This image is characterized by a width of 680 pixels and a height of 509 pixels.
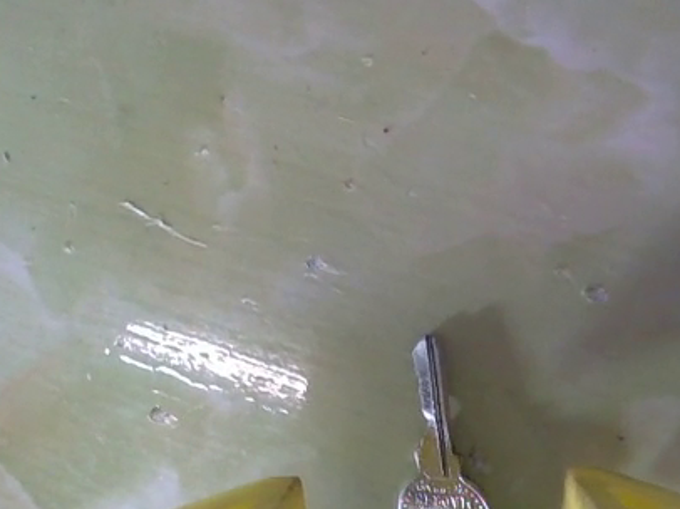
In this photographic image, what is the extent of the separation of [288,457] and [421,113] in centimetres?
5.9

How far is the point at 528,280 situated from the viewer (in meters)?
0.093

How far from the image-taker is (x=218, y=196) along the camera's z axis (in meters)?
0.108

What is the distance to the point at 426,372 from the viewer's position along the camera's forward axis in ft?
0.325

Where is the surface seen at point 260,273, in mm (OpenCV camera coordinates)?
(-12, 3, 107)

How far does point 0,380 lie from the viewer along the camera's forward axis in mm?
125

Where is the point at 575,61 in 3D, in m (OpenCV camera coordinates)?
(0.033, -0.027, 0.088)

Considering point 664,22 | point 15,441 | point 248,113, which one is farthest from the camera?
point 15,441

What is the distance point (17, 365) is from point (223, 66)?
65 millimetres

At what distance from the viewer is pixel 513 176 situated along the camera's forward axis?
93 millimetres

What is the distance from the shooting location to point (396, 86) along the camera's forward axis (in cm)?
9.7

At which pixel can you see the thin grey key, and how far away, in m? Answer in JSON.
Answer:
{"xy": [439, 474], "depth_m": 0.099}

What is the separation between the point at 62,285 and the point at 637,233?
95 mm

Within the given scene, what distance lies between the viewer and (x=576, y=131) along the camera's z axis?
8.9 cm

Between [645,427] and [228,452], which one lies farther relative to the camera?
[228,452]

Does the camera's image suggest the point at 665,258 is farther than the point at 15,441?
No

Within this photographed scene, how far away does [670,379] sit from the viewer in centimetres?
8.8

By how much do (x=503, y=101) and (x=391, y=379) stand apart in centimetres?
4.5
